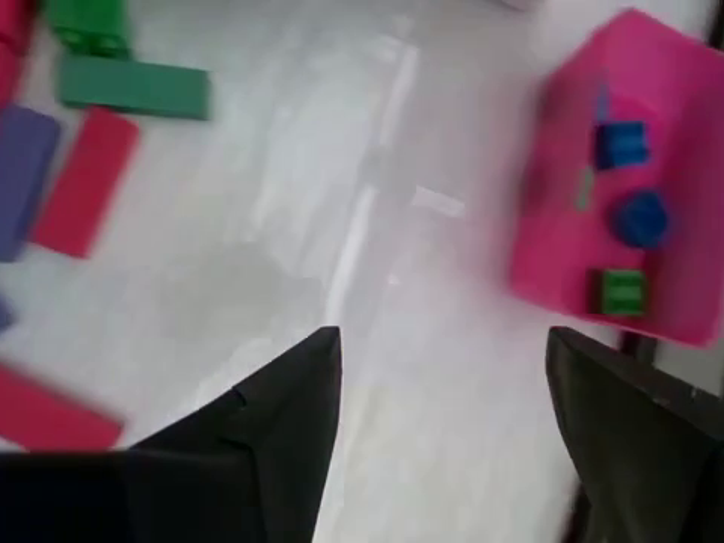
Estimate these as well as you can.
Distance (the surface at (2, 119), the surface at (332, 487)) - 26.4cm
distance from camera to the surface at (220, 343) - 28.6cm
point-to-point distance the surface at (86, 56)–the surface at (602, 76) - 27.8cm
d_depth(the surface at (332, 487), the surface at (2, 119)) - 6.4cm
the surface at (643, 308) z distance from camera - 34.0cm
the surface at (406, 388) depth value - 31.6cm
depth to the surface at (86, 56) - 25.3cm
